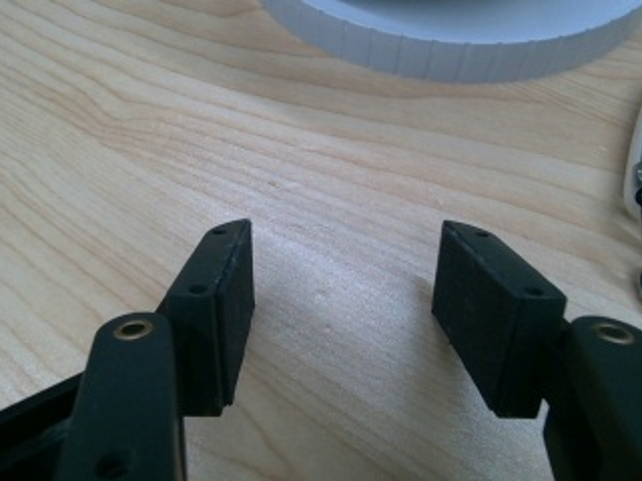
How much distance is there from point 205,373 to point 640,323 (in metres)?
0.10

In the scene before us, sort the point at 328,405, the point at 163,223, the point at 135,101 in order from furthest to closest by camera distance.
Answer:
1. the point at 135,101
2. the point at 163,223
3. the point at 328,405

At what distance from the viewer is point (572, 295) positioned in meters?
0.11

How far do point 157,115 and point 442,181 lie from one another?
0.09 metres

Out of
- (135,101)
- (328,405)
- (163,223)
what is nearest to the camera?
(328,405)

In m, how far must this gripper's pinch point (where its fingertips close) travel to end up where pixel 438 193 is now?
0.04

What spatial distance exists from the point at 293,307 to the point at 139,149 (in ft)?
0.24

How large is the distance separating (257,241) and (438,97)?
0.257 ft

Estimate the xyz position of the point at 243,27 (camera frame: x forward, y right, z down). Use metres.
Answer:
(0.165, -0.030, -0.082)

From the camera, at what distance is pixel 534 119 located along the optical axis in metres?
0.14

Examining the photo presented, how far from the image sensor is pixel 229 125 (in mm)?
140

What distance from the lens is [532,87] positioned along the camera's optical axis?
148mm

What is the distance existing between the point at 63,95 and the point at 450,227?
13.7 centimetres

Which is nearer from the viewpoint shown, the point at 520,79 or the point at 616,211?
the point at 616,211

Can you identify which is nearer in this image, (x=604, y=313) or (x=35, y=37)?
(x=604, y=313)

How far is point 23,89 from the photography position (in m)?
0.15

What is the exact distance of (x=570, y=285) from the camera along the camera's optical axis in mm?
112

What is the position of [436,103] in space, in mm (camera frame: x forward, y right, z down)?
(144, 38, -45)

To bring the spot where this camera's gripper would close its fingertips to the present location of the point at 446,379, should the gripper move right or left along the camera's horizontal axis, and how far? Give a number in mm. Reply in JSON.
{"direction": "right", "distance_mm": 23}

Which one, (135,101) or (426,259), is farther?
(135,101)

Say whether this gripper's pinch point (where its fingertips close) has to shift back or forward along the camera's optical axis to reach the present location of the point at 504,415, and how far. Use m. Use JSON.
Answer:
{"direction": "back", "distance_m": 0.038}

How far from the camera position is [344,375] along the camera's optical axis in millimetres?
100

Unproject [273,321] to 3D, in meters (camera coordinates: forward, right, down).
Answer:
(0.107, -0.012, 0.020)

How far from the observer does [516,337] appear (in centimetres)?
6.9

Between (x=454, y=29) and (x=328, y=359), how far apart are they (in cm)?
11.1

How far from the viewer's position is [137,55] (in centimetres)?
15.8

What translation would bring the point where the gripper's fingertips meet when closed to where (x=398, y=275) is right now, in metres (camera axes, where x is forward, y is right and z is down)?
(0.001, 0.014, 0.003)
